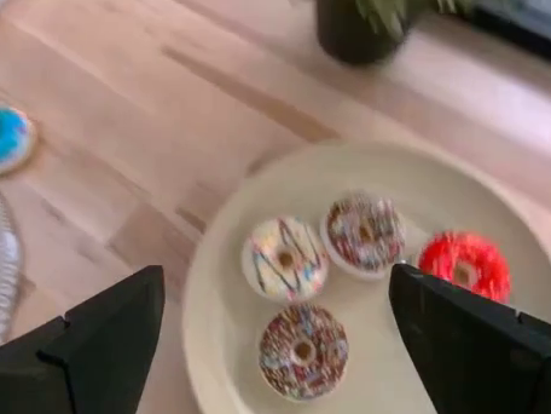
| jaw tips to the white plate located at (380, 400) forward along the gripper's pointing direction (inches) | 3.0 |
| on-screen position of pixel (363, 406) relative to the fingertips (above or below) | below |
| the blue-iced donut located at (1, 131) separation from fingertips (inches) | 9.7 |
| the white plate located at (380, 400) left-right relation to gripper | right |
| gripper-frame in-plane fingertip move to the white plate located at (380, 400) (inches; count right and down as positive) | 2.6, 4.8 |
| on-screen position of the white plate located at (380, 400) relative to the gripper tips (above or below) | below |
